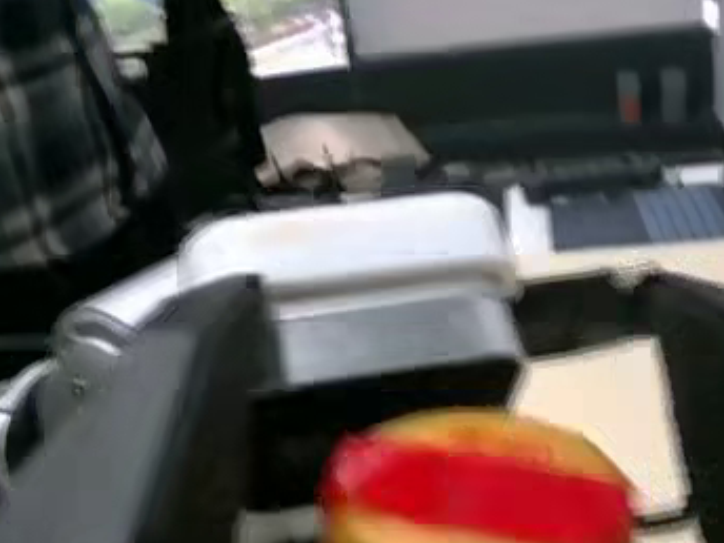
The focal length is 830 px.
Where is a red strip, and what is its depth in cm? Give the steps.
Position in the image: (510, 499)
Edge pixels: (328, 468), (630, 524)
Size in pixels = √((630 - 328)² + (524 - 468)²) = 307 px
Actual size ≈ 2.8 cm
Depth = focal length · actual size / size in pixels = 830 · 2.8 / 307 = 7.6 cm
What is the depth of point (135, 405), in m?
0.074
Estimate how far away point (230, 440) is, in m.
0.089
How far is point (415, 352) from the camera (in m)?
0.106
